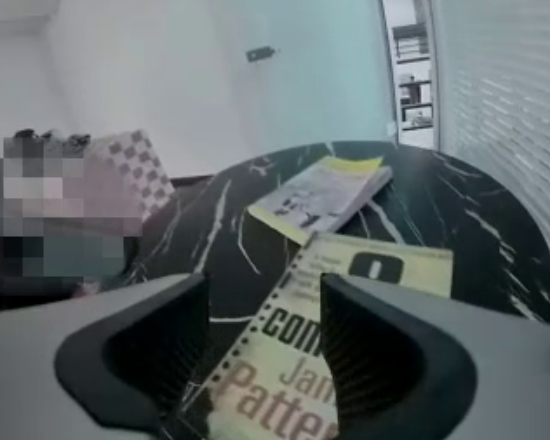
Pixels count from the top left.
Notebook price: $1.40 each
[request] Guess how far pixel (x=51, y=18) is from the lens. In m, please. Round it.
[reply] 1.56
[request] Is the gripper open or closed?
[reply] The gripper is open.
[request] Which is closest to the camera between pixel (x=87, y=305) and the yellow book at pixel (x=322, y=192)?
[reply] pixel (x=87, y=305)
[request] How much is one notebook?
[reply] $1.40
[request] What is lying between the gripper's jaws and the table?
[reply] A book with printed lettering
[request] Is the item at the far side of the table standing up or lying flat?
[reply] It is lying flat on the table.
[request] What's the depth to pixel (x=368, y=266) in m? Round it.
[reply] 0.28
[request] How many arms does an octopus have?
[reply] An octopus has eight arms.
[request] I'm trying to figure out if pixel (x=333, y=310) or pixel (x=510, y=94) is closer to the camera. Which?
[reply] pixel (x=333, y=310)
